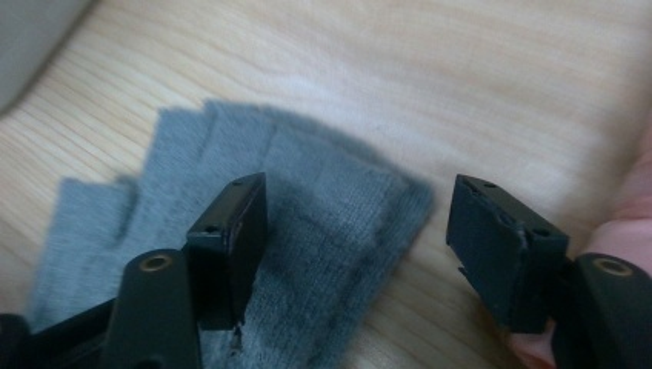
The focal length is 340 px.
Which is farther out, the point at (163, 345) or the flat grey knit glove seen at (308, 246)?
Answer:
The flat grey knit glove seen at (308, 246).
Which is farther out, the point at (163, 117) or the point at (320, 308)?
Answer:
The point at (163, 117).
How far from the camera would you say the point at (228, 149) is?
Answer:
4.3 inches.
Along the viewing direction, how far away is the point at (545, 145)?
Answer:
4.4 inches.
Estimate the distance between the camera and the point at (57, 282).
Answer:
4.4 inches.
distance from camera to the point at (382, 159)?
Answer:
4.8 inches.
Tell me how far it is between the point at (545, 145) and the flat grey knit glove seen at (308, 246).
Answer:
3.4 inches.
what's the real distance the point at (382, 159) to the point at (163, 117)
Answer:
3.2 inches.
